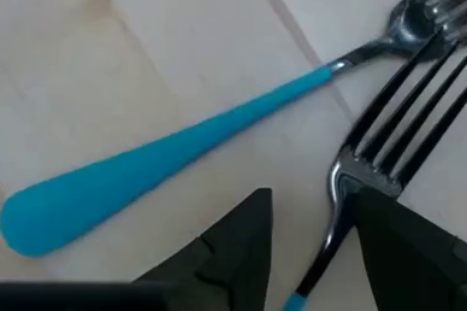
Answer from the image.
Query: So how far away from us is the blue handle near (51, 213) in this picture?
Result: 10.1 centimeters
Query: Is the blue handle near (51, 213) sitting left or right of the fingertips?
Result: left
